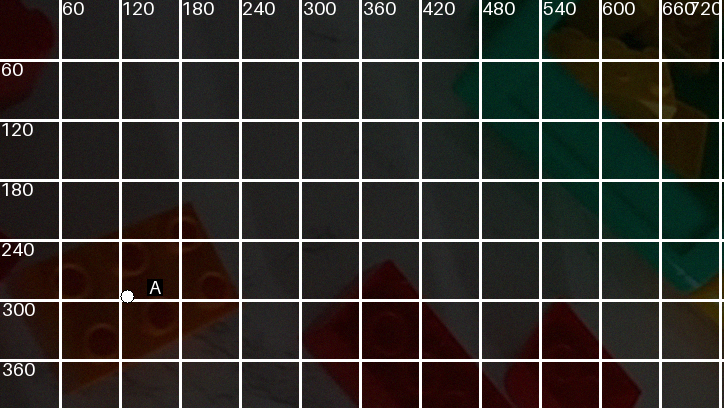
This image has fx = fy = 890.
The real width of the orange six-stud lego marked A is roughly 3 cm.
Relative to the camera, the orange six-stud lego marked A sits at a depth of 22 cm.
